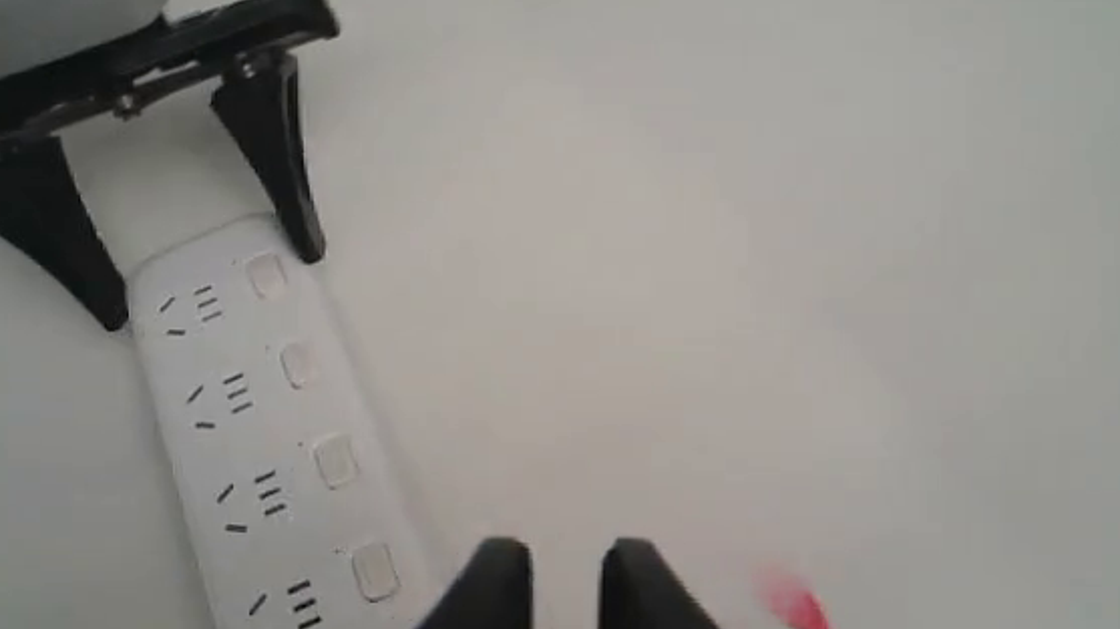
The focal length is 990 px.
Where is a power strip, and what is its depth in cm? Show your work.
Pixel: (310, 555)
Endpoints: (184, 504), (382, 450)
Apparent size = √((382 - 184)² + (504 - 450)²) = 205 px
Real size ≈ 7.0 cm
Depth = focal length · real size / apparent size = 990 · 7.0 / 205 = 33.8 cm
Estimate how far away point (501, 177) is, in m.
0.419
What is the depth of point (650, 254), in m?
0.397
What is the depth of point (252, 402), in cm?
35.8
